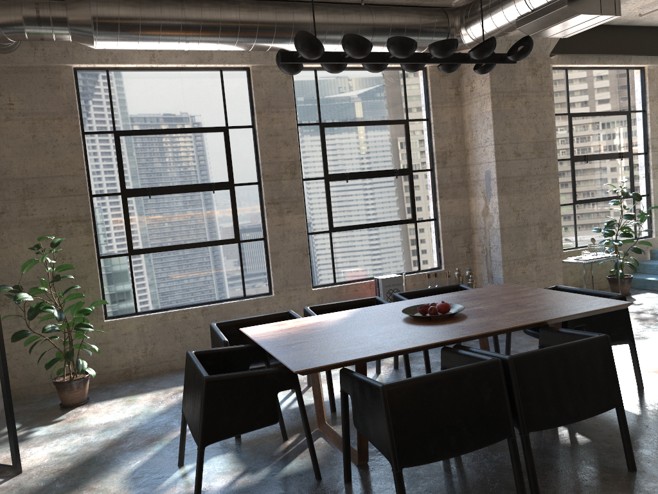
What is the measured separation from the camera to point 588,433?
3.63 m

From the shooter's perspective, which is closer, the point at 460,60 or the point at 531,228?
the point at 460,60

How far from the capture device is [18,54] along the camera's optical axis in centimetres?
533

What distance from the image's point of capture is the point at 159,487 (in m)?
3.44

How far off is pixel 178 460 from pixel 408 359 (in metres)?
1.90

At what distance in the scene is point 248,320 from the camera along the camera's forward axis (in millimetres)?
4646

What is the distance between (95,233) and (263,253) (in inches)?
69.2

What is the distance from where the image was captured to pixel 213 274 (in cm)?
621

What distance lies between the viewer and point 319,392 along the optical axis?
13.4 feet

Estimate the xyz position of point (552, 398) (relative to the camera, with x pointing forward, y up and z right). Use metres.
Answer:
(2.99, -0.79, 1.18)

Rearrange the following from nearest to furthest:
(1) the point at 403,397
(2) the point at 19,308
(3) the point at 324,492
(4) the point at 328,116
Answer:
(1) the point at 403,397, (3) the point at 324,492, (2) the point at 19,308, (4) the point at 328,116

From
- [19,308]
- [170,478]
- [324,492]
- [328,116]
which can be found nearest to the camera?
[324,492]

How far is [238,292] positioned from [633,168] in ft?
20.1

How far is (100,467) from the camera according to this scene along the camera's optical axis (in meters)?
3.78

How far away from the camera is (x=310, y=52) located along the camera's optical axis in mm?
3346

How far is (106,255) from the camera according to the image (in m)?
5.80

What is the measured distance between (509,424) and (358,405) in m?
0.77

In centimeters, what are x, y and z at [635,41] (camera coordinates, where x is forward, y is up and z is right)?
(797, 287, 428)

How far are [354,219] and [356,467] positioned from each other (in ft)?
12.3

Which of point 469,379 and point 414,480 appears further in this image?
point 414,480

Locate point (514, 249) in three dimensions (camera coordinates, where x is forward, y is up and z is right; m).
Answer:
(6.90, -0.03, 2.24)

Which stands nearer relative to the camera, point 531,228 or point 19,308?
point 19,308

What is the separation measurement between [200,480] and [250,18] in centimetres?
417
